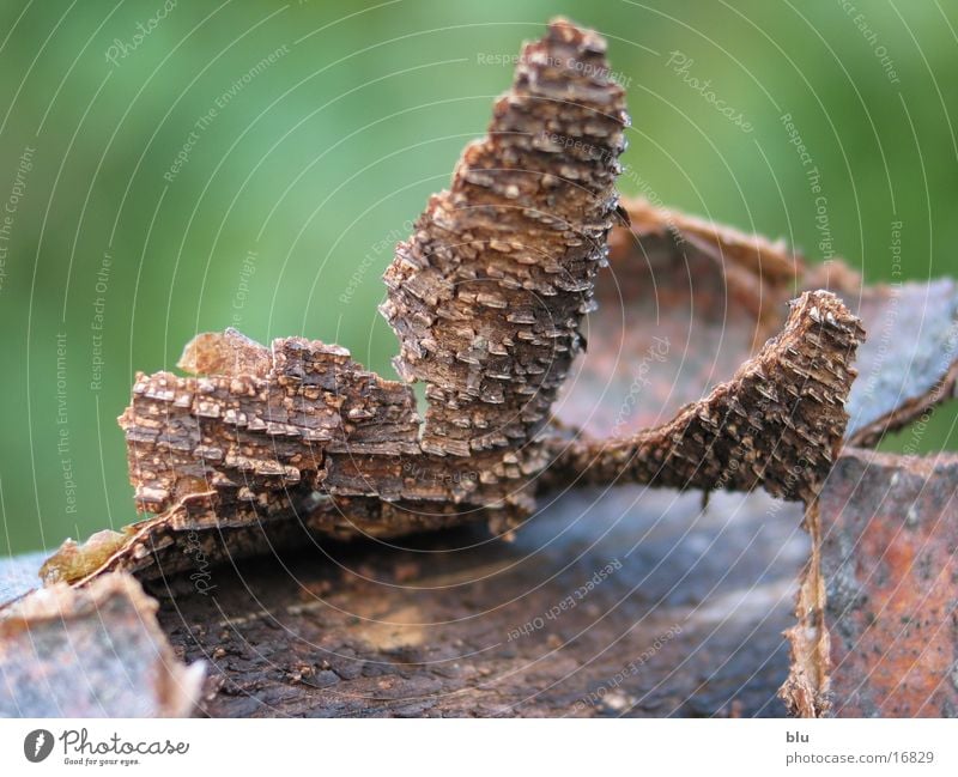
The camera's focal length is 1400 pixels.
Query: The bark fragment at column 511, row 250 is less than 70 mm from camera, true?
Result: no
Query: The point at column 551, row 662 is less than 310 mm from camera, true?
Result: yes
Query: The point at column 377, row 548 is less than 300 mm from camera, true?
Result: yes
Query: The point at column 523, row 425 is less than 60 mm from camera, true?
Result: no
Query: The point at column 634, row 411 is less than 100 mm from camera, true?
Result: no
